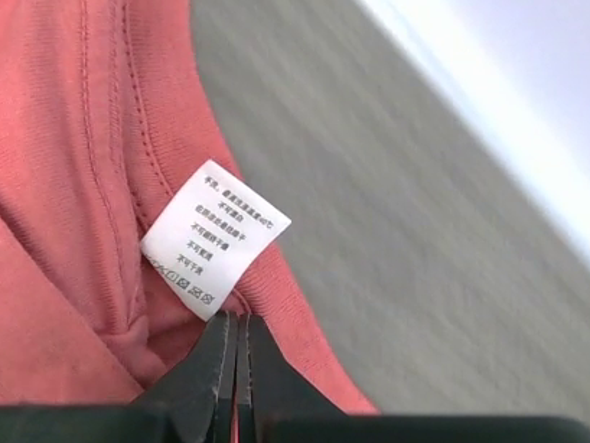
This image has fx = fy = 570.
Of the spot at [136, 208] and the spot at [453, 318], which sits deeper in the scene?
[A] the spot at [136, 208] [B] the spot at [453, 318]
B
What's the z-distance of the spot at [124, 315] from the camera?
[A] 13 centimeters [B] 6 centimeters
A
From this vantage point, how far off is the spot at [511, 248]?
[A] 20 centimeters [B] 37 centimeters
A
